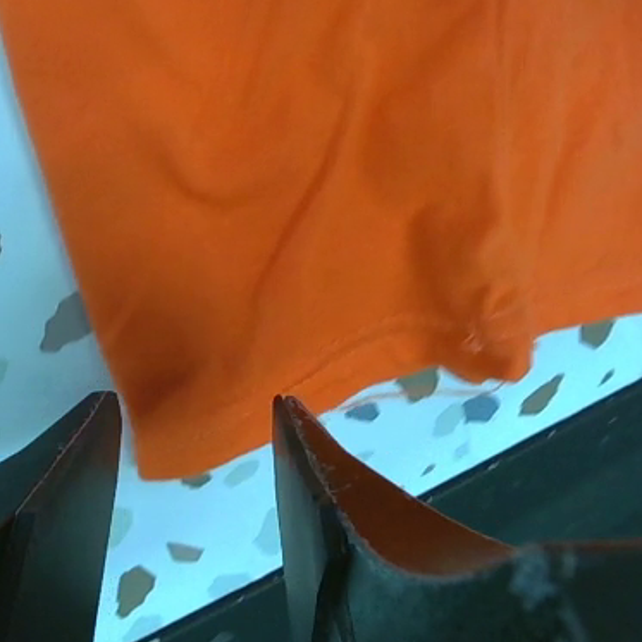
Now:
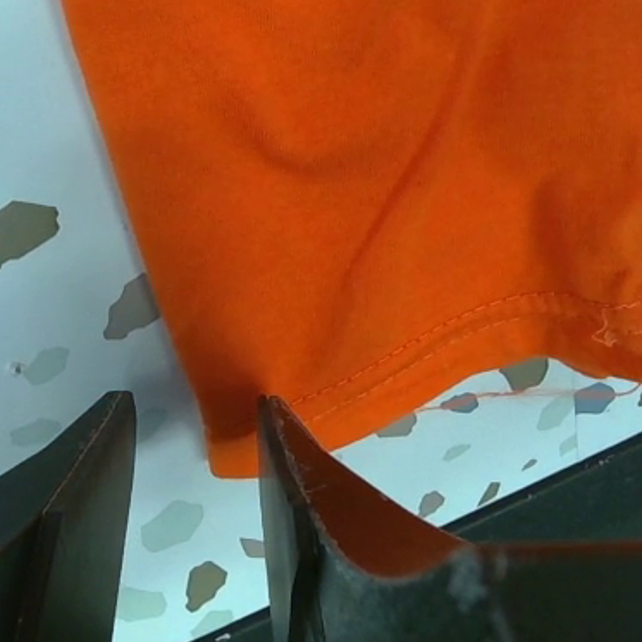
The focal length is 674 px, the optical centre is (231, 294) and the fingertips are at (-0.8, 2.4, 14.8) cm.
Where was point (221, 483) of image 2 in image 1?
[148, 486]
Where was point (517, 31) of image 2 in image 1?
[388, 90]
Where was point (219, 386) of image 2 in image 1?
[145, 394]
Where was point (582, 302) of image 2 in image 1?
[455, 315]
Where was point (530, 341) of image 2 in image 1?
[416, 352]
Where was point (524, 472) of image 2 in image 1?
[424, 477]
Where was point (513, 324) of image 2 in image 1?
[401, 337]
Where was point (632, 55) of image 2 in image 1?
[480, 110]
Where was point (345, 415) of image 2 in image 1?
[257, 421]
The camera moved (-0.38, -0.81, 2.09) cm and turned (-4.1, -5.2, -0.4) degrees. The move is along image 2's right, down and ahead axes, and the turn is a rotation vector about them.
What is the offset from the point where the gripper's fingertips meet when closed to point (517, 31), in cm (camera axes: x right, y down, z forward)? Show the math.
Match in image 1: (388, 90)
Lens distortion: small
Without the rotation = (388, 90) rotated by (4.1, 5.2, 0.4) degrees = (461, 31)
Disparity in x = 461 − 517 = -56 px
Pixels from centre = 461 − 231 = 230 px
Depth = (focal length × move right − pixels from centre × move ahead) / disparity = (674 × (-0.38) − 230 × 2.09) / (-56) = (-256.12 − 480.7) / (-56) = -736.82 / (-56) = 13.2 cm
Right of the camera = (x − centre x) × depth / focal length = (517 − 231) × 13.2 / 674 = 5.6 cm
Down from the camera = (y − centre y) × depth / focal length = (31 − 294) × 13.2 / 674 = -5.2 cm
Offset = (right, down, depth) − fingertips = (5.6, -5.2, 13.2) − (-0.8, 2.4, 14.8) = (6.4, -7.6, -1.6) cm
Between the fingers? no
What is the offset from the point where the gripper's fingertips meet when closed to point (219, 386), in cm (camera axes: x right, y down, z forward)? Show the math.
Match in image 1: (145, 394)
Lens distortion: small
Without the rotation = (145, 394) rotated by (4.1, 5.2, 0.4) degrees = (207, 344)
Disparity in y = 344 − 386 = -42 px
Pixels from centre = 344 − 294 = 50 px
Depth = (focal length × move down − pixels from centre × move ahead) / disparity = (674 × (-0.81) − 50 × 2.09) / (-42) = (-545.94 − 104.5) / (-42) = -650.44 / (-42) = 15.5 cm
Right of the camera = (x − centre x) × depth / focal length = (219 − 231) × 15.5 / 674 = -0.3 cm
Down from the camera = (y − centre y) × depth / focal length = (386 − 294) × 15.5 / 674 = 2.1 cm
Offset = (right, down, depth) − fingertips = (-0.3, 2.1, 15.5) − (-0.8, 2.4, 14.8) = (0.5, -0.3, 0.7) cm
Between the fingers? maybe
